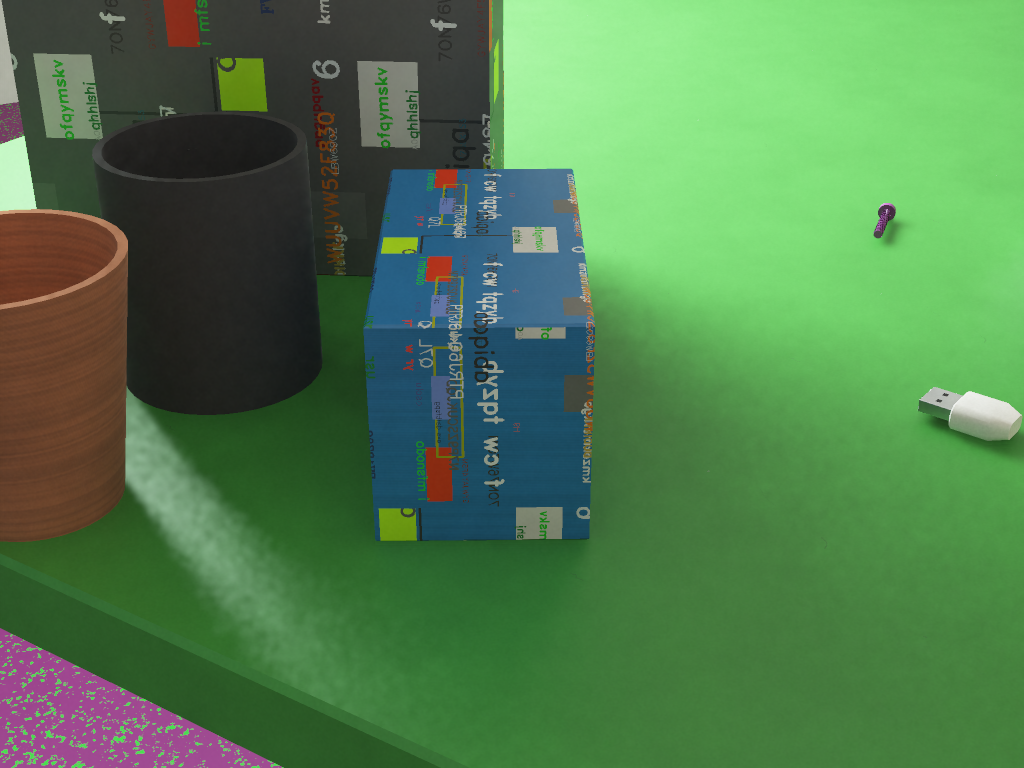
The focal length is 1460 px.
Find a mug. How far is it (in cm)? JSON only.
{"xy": [214, 259], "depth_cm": 47.2}
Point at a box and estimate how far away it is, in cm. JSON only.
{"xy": [480, 358], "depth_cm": 40.2}
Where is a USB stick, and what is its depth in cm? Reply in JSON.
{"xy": [972, 414], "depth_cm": 48.0}
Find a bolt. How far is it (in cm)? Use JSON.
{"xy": [884, 216], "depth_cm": 63.9}
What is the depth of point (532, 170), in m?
0.50
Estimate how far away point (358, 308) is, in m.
0.57
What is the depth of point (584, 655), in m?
0.39
